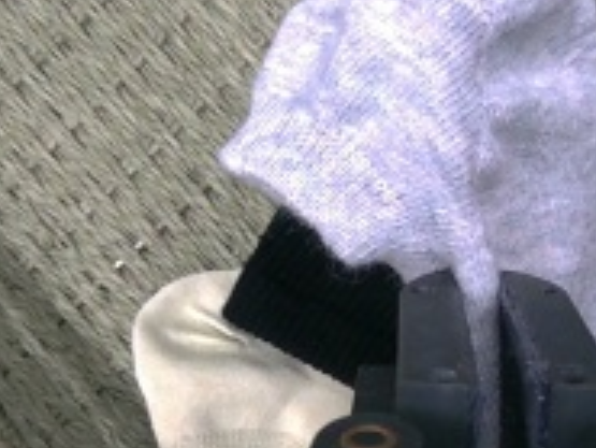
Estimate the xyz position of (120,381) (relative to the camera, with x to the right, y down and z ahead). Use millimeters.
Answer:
(-57, 53, 240)

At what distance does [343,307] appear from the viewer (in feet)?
0.672

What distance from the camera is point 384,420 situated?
0.242 feet

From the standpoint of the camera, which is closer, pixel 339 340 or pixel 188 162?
pixel 339 340

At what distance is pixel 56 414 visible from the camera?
24.3 cm

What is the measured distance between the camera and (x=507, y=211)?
0.114 meters

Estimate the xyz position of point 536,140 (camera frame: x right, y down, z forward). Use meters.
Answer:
(0.038, -0.014, 0.109)

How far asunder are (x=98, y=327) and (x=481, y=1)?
7.35 inches

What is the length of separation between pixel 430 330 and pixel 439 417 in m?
0.014

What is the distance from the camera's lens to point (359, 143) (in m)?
0.099

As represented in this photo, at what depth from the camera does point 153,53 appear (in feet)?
0.821

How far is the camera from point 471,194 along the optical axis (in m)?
0.101

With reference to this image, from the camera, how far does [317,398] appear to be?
20.5 cm

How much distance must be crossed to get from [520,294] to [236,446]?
0.126 metres

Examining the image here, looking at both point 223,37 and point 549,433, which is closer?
point 549,433

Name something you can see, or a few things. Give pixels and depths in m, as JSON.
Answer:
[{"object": "light grey knit sock", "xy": [459, 107], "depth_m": 0.095}]

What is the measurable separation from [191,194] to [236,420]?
78 millimetres
